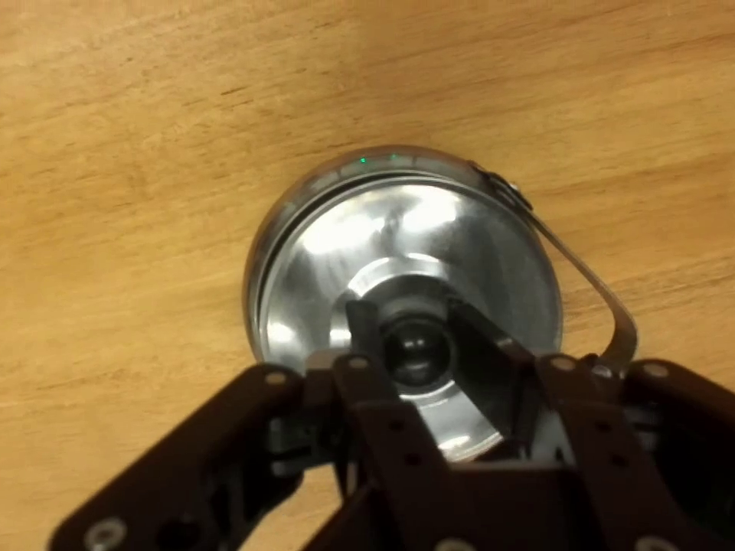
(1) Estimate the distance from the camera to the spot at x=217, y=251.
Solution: 26 centimetres
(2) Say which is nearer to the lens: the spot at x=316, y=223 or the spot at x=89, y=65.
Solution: The spot at x=316, y=223
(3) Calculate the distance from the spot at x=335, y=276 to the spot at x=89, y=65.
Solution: 16 centimetres
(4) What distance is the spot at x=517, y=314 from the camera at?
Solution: 18 centimetres
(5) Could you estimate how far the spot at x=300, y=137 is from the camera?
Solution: 25 centimetres
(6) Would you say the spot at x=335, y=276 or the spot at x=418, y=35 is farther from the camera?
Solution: The spot at x=418, y=35
